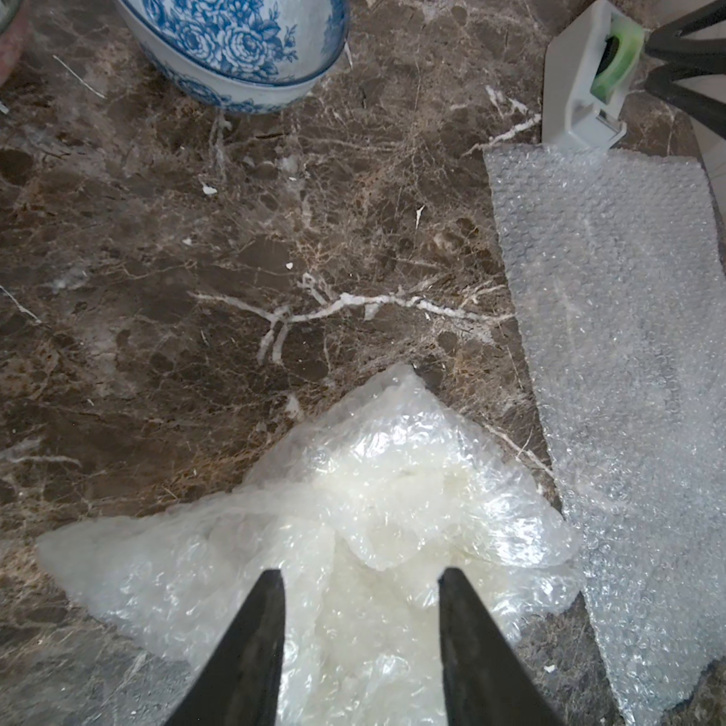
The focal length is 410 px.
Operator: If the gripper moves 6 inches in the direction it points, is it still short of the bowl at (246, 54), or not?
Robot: yes
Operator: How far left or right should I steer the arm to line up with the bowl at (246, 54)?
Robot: Looks like 2.6 inches left.
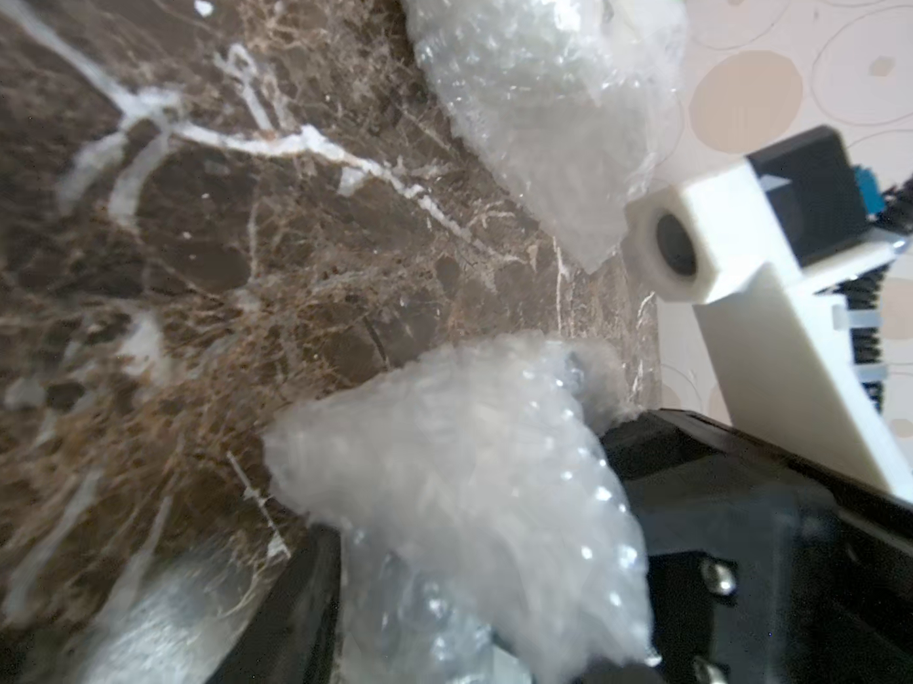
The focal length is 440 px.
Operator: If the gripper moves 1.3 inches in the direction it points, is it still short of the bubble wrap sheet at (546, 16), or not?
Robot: yes
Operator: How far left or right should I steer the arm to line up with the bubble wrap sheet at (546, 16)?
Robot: Looks like 1.3 inches right.
